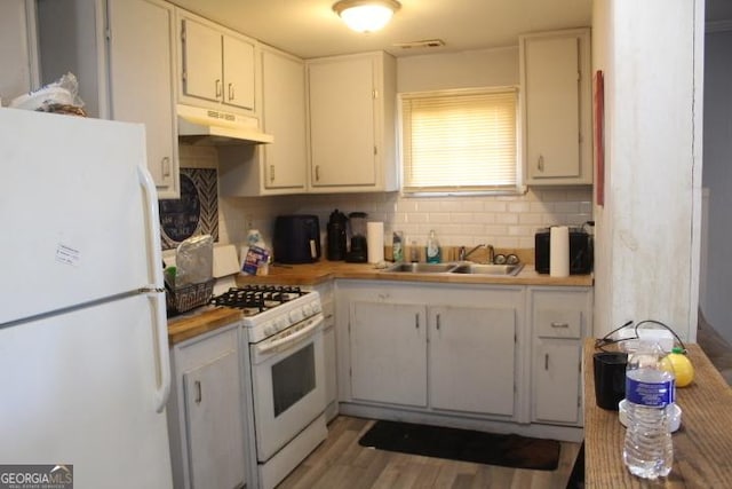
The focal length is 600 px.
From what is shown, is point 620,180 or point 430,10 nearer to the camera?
point 620,180

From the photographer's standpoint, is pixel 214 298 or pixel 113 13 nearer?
pixel 113 13

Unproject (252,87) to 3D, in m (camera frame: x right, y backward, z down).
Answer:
(-0.64, -3.41, -0.88)

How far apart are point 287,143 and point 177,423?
1.98 metres

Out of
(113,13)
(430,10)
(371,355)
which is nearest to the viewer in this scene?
(113,13)

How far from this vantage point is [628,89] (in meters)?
1.81

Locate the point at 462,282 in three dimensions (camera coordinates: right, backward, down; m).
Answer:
(0.55, -3.41, 0.21)

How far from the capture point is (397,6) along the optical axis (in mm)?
2887

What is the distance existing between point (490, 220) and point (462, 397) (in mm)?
1167

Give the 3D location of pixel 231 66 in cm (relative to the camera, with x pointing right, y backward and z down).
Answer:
(-72, -322, -94)

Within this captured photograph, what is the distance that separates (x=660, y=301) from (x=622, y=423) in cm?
63

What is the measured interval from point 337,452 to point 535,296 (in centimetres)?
138

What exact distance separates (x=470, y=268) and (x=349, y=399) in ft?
3.68

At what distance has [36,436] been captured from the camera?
1.55 meters

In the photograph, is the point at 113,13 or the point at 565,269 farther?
the point at 565,269

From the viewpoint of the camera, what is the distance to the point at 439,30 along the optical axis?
11.1ft

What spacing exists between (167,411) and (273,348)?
63 centimetres

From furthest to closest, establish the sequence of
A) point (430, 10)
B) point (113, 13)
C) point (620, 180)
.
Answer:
point (430, 10) → point (113, 13) → point (620, 180)

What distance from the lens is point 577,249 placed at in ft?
11.0

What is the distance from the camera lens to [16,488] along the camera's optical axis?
1.52 meters

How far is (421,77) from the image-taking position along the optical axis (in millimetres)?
4031

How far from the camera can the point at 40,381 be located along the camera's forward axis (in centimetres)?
156

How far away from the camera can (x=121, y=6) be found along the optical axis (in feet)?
8.21
